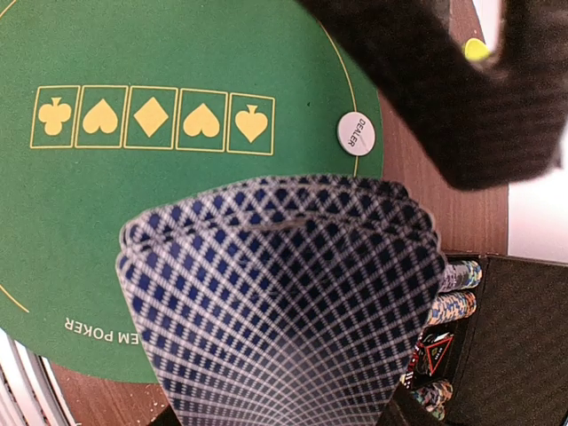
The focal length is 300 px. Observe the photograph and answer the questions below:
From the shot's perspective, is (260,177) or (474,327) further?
(474,327)

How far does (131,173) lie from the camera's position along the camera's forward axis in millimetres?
227

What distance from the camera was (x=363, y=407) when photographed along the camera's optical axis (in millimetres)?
62

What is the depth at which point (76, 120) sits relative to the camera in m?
0.205

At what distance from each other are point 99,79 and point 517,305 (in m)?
0.558

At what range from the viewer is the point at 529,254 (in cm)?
42.7

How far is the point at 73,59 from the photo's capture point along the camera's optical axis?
197 mm

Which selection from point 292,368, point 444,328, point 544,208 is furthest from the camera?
point 544,208

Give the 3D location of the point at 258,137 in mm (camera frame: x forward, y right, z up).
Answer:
(269, -27, 67)

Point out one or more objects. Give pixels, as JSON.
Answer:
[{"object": "playing cards", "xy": [284, 303]}]

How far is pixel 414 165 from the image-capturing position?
0.349 meters

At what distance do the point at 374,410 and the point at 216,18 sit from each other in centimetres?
31.3

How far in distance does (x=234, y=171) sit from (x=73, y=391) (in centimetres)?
27.3

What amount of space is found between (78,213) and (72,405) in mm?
196

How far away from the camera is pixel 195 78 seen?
0.799ft

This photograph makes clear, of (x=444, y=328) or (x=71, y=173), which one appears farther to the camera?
(x=444, y=328)

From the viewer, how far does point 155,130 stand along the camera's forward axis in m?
0.233

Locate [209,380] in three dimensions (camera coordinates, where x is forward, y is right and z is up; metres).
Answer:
(0.055, -0.017, -0.036)
